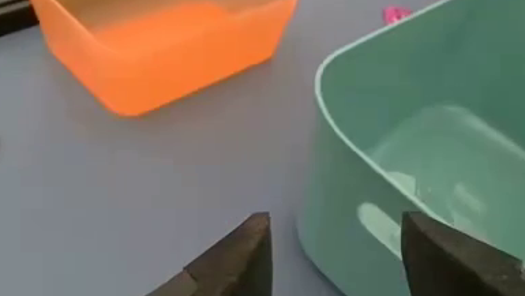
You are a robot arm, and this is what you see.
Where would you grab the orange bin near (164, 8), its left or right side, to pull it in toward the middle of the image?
right
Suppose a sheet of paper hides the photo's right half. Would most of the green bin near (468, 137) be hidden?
yes
